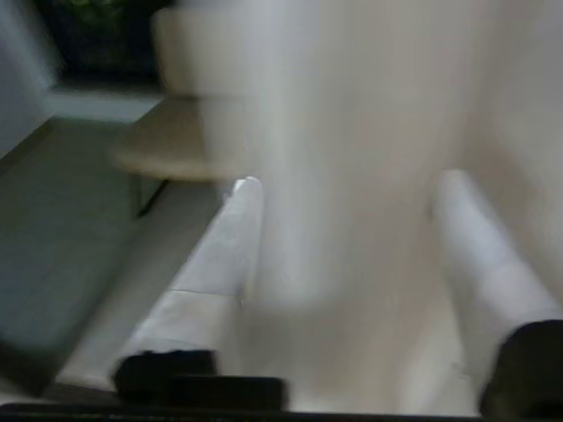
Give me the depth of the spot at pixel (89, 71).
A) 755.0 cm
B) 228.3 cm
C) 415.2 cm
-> B)
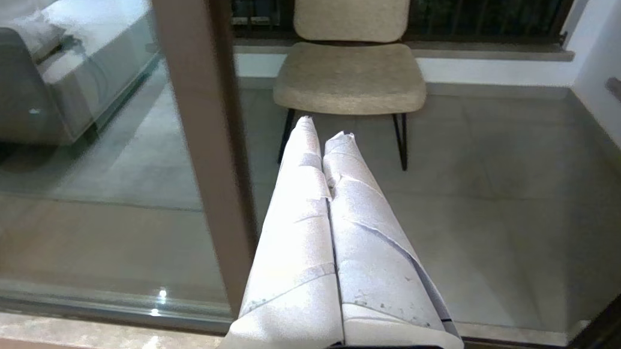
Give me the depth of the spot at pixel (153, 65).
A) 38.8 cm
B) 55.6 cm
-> B)
